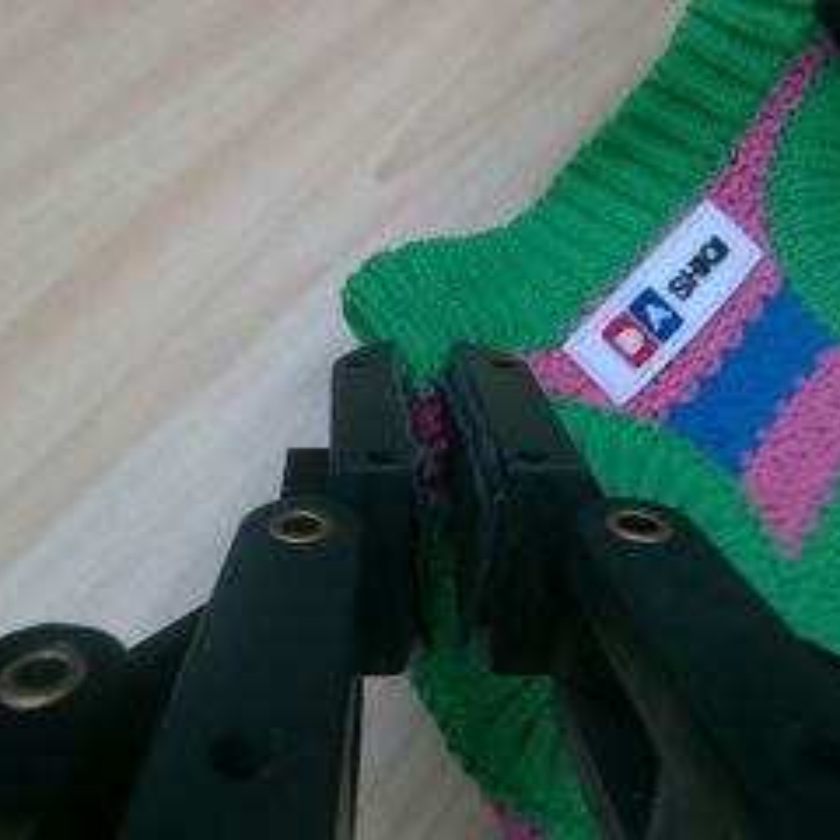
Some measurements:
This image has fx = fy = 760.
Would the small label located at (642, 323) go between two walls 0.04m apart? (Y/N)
Y.
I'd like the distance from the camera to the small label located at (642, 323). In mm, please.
141mm.
